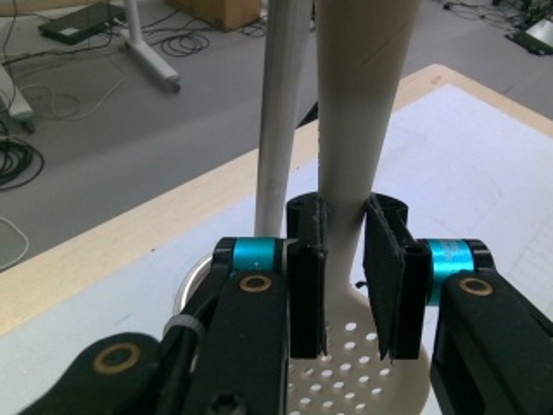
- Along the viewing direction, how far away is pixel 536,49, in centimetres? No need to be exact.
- It's 252 cm away.
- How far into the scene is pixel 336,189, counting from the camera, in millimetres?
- I'd estimate 103 mm.
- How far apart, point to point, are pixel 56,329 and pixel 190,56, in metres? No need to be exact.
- The distance is about 1.86 m.
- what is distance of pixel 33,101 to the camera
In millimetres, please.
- It's roughly 1578 mm from the lens.
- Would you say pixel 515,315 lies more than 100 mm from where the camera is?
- Nope.
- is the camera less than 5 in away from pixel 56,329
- Nope.
